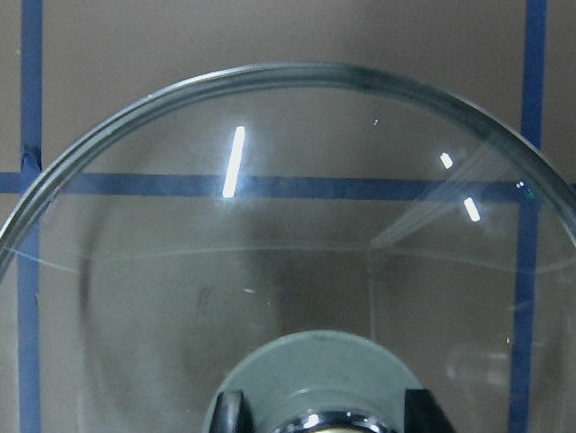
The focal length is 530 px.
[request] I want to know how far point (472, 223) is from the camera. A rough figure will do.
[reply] 256 mm
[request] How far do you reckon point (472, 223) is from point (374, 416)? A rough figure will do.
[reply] 147 mm
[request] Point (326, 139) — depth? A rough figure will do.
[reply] 252 mm
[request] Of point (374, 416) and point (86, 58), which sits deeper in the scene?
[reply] point (86, 58)
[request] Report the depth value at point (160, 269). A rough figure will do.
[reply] 252 mm
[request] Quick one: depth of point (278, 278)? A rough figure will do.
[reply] 254 mm
